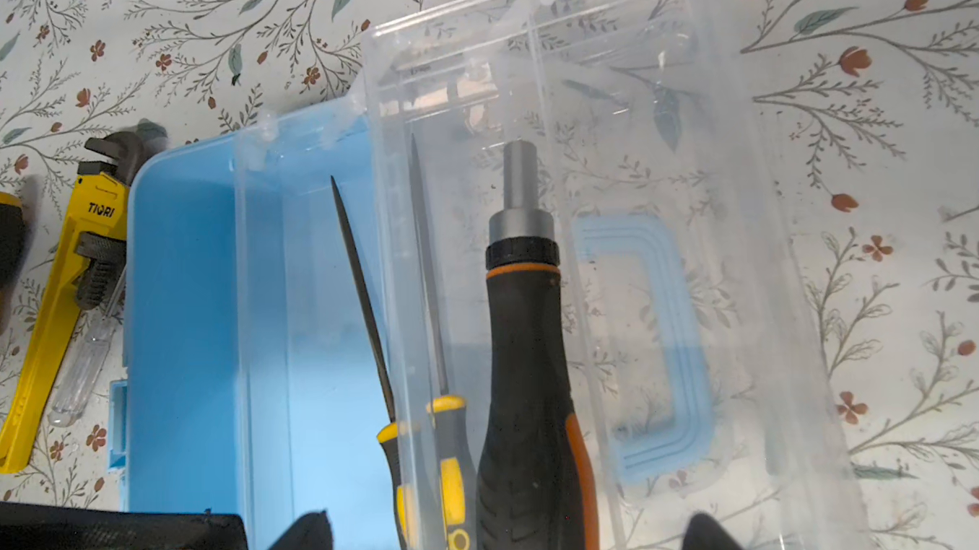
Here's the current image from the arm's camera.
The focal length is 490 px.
Which of the orange-black screwdriver at 536,443 or the yellow pipe wrench at 55,308 would come nearer the other if slid leftward in the camera's view? the orange-black screwdriver
An arm moving in from the image's right side grabs the first object it reaches horizontally. Which is it, the yellow pipe wrench at 55,308 or the orange-black screwdriver at 536,443? the orange-black screwdriver
First claim: the orange-black screwdriver at 536,443 is nearer the camera than the yellow pipe wrench at 55,308. Second claim: the yellow pipe wrench at 55,308 is nearer the camera than the orange-black screwdriver at 536,443. Which is true, the second claim or the first claim? the first claim
